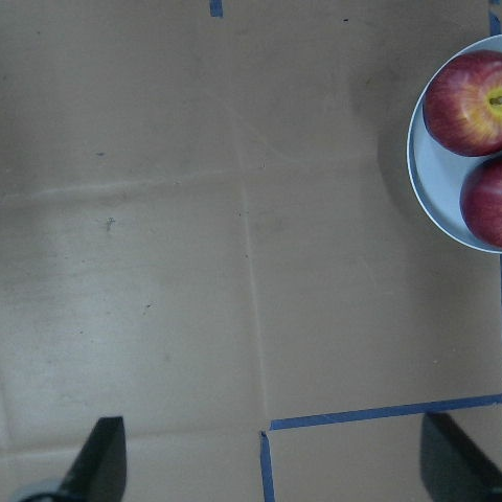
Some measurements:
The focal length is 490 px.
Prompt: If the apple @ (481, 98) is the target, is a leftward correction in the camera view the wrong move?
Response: Yes

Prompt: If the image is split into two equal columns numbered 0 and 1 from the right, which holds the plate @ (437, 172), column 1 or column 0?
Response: Column 0

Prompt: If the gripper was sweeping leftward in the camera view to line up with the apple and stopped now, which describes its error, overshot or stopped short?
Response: Overshot

